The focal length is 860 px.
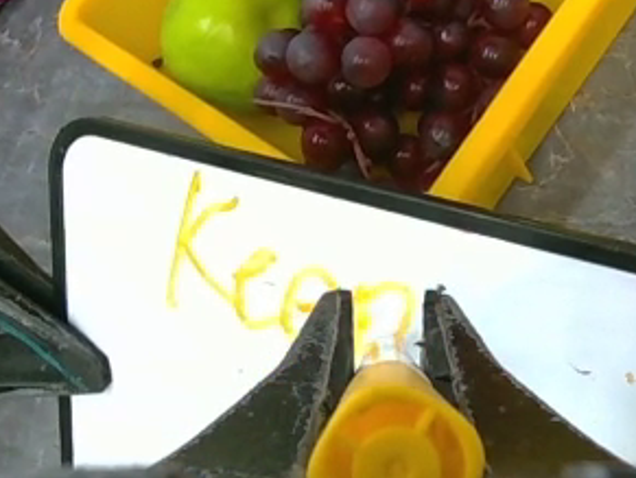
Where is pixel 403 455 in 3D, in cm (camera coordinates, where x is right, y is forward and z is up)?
(0.8, 7.6, -1.9)

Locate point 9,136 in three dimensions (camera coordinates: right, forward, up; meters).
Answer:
(-0.180, 0.521, 0.061)

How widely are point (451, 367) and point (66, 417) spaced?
23.3 cm

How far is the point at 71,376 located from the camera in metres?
0.294

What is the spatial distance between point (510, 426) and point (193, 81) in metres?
0.327

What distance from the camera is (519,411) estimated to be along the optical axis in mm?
93

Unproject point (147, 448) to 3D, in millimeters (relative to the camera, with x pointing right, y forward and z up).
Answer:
(-56, 292, -69)

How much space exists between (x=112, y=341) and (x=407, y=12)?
176 mm

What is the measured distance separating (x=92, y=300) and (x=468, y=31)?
0.184 metres

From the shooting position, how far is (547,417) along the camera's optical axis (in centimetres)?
9.1

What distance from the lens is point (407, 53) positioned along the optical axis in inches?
13.47

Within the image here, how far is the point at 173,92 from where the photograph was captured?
0.384 m

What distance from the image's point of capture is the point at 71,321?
0.298 metres

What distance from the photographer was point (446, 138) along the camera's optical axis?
344 millimetres

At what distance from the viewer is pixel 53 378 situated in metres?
0.296

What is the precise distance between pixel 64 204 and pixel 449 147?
15.0cm

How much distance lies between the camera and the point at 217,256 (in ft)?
0.827
